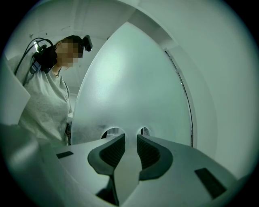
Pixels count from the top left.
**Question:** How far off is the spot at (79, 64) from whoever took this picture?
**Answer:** 1.91 m

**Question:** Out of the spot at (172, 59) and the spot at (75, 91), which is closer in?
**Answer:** The spot at (172, 59)

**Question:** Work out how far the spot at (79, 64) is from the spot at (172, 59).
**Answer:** 3.25 m

